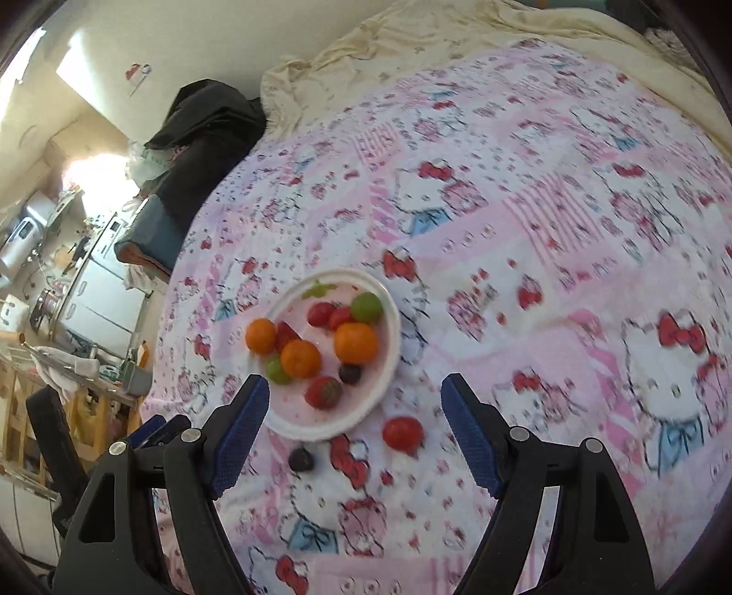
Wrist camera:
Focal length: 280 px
Is pixel x=459, y=299 or pixel x=144, y=134 the nearer one?
A: pixel x=459, y=299
B: pixel x=144, y=134
-> A: pixel x=459, y=299
Tell me how far into the scene pixel x=128, y=422 sits, measured from the camera.
A: 46.5 centimetres
B: 119.4 centimetres
C: 74.5 centimetres
D: 191.4 centimetres
-> B: 119.4 centimetres
From this vantage point, how far off is pixel x=447, y=80?
A: 24.8 centimetres
B: 48.0 centimetres
-> B: 48.0 centimetres
